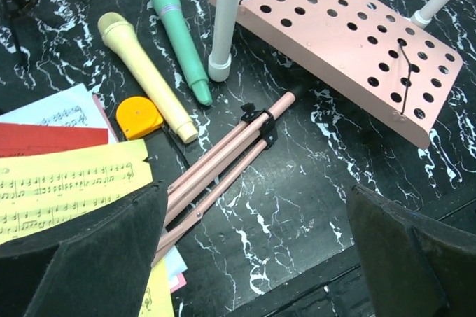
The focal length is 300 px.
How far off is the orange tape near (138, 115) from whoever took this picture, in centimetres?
Looks like 43 centimetres.

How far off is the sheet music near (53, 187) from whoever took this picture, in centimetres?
Looks like 39 centimetres.

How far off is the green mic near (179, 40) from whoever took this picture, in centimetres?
Looks like 47 centimetres.

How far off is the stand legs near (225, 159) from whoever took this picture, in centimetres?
Looks like 42 centimetres.

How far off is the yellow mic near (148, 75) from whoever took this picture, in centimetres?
Looks like 44 centimetres.

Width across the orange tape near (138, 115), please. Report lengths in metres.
0.06 metres

